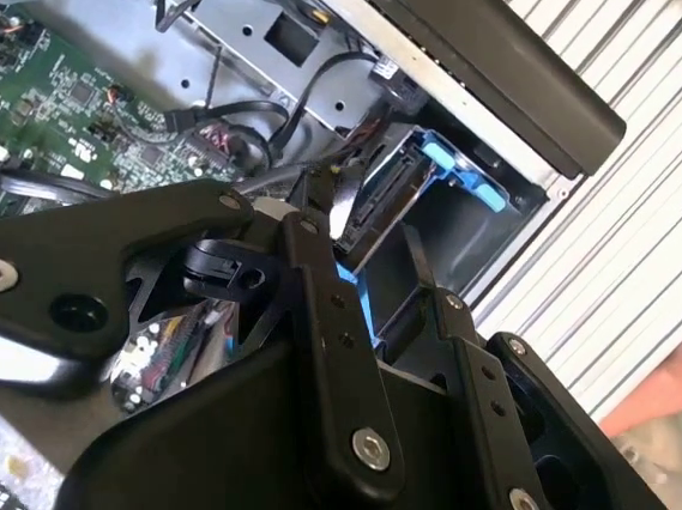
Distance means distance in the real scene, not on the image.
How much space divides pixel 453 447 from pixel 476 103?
0.152 meters

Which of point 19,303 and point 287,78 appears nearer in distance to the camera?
point 19,303

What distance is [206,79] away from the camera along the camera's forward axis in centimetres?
32.9

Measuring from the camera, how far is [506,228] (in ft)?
0.771

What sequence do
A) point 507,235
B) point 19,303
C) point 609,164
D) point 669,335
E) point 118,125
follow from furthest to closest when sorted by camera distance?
point 669,335, point 609,164, point 118,125, point 507,235, point 19,303

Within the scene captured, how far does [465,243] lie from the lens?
0.860 feet

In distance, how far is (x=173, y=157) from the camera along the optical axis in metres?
0.330

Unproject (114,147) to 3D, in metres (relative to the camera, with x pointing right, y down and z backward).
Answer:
(-0.157, -0.074, -0.324)

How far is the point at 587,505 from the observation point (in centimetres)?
8.6

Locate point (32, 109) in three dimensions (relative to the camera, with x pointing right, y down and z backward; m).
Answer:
(-0.207, -0.098, -0.312)

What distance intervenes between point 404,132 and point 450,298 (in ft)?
0.373

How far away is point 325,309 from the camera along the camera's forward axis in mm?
87

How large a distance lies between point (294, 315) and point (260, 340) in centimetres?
1.6

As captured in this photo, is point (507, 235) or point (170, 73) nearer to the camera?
point (507, 235)

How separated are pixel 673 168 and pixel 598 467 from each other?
15.56 inches

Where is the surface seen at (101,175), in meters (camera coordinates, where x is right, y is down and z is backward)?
(-0.168, -0.056, -0.329)

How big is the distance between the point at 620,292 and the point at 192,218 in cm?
43.0

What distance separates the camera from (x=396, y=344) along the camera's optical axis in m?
0.128

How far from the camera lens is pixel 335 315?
8.7 cm

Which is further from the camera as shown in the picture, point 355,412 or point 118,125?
point 118,125

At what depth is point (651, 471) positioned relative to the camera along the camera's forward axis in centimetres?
65.9

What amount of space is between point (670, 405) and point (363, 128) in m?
0.549

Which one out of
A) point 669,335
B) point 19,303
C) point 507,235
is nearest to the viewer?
point 19,303
